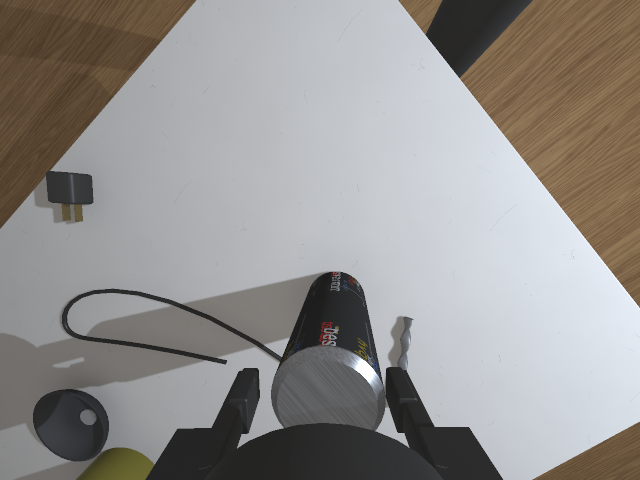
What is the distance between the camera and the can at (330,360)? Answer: 113 mm
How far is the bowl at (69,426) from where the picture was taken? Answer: 296 mm
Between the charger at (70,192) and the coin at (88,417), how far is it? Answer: 247 mm
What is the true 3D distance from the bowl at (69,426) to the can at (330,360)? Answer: 376 mm
